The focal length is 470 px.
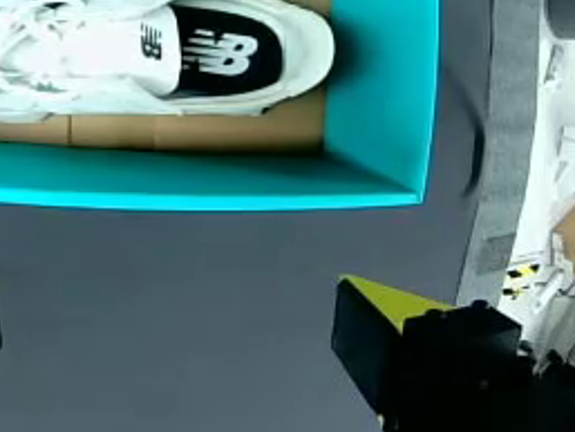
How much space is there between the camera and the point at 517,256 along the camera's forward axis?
177.8 cm

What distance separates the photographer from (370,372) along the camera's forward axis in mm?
111

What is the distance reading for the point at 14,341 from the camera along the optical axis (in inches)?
14.12

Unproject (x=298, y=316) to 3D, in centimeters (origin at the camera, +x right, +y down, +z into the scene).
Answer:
(1.4, 9.9, 46.0)

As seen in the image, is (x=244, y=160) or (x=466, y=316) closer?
(x=466, y=316)

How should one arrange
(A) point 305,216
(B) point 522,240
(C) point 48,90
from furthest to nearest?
(B) point 522,240 > (A) point 305,216 > (C) point 48,90

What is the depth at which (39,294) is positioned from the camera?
355 millimetres

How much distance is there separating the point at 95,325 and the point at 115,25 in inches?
10.41

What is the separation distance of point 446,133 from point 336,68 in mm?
161

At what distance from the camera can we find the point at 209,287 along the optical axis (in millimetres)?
412

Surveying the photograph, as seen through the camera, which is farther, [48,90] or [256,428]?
[256,428]

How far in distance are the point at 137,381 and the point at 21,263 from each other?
16.1 cm

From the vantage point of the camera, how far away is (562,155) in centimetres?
173.1

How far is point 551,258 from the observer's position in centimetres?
190.4

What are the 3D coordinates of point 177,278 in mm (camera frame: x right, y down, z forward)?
(-92, 56, 398)

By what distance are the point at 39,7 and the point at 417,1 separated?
235 millimetres

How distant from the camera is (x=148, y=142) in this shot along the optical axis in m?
0.343

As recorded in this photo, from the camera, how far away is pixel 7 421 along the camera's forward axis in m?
0.382

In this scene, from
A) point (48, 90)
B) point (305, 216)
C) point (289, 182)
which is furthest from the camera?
point (305, 216)

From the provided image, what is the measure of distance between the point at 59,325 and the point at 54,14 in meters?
0.269

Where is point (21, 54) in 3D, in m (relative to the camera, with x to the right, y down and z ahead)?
(-0.149, -0.088, 0.223)

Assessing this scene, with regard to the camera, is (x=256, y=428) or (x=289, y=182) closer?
(x=289, y=182)
